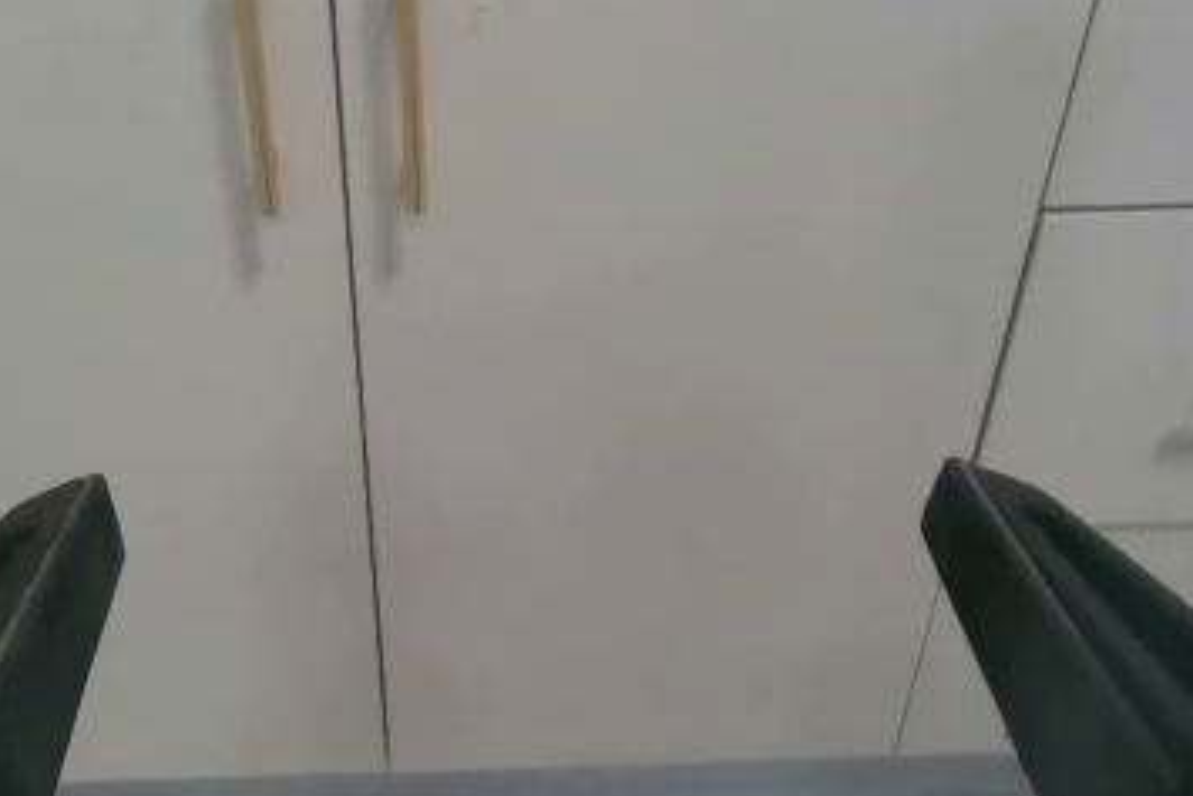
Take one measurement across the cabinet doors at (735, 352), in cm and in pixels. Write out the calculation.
Physical size ~ 37.9 cm
Edges: (364, 352), (993, 352)
Apparent size = 993 - 364 = 629 px
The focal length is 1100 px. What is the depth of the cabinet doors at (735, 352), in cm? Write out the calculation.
Depth = focal length * physical size / apparent size = 1100 * 37.9 / 629 = 66.3 cm
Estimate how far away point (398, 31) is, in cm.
53.8
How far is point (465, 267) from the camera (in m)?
0.62
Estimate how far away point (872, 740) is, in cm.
85.9
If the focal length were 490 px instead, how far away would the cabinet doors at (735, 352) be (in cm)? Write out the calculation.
Depth = focal length * physical size / apparent size = 490 * 37.9 / 629 = 29.5 cm
